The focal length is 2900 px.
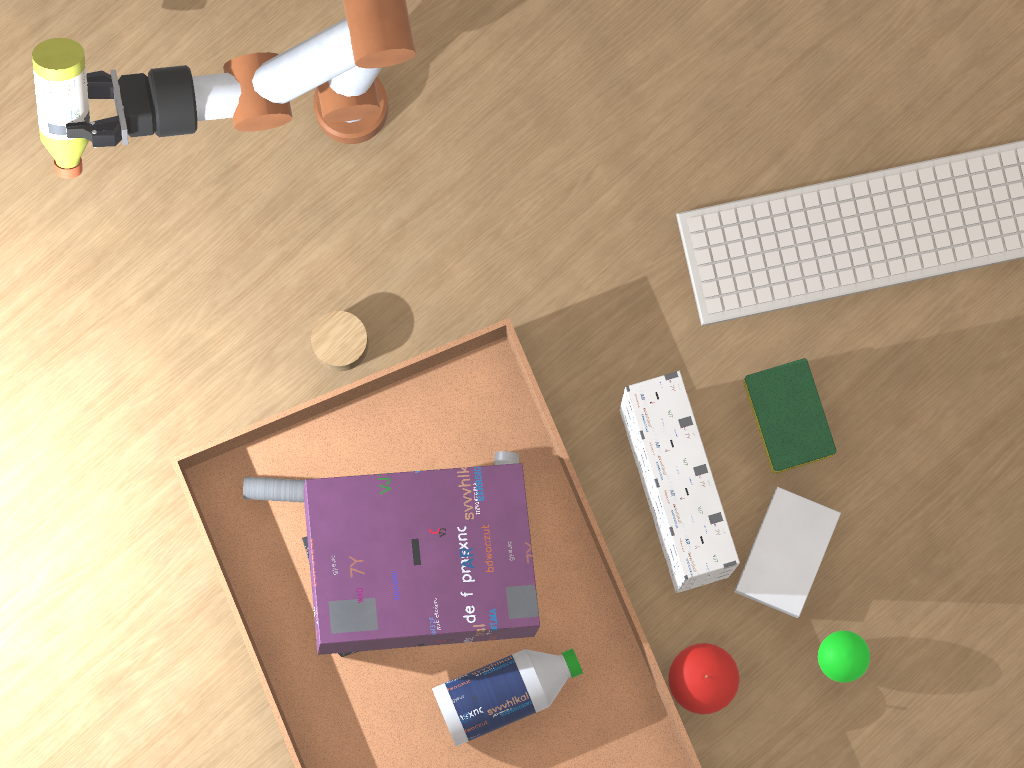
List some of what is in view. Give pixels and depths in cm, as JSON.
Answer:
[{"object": "ball", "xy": [843, 656], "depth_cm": 312.9}, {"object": "box", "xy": [678, 482], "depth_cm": 304.2}]

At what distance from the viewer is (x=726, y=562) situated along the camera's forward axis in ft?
9.937

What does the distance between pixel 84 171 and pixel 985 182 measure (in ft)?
3.330

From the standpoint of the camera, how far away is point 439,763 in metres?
3.164

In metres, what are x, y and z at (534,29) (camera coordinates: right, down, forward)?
(0.026, -0.404, 3.297)

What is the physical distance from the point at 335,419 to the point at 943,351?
2.242 ft

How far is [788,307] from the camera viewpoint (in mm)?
3241

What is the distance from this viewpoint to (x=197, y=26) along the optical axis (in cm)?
329.8

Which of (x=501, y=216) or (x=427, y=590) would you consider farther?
(x=501, y=216)

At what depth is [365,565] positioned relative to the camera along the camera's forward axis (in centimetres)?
306.4

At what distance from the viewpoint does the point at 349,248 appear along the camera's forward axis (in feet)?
10.686

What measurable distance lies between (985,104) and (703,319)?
409 mm

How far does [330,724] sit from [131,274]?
55.2 centimetres

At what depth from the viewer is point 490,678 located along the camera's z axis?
311.6 centimetres

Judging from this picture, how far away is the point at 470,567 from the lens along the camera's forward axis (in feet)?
10.091

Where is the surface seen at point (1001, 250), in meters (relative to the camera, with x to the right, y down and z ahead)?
(0.548, -0.149, 3.238)

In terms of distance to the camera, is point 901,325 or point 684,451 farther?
point 901,325
